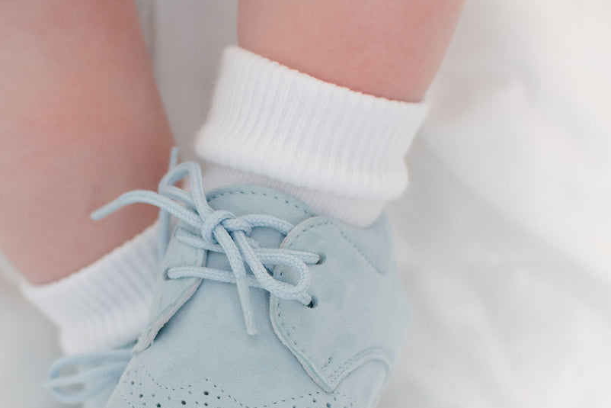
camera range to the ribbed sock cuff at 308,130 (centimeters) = 28.0
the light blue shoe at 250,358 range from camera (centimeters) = 27.0
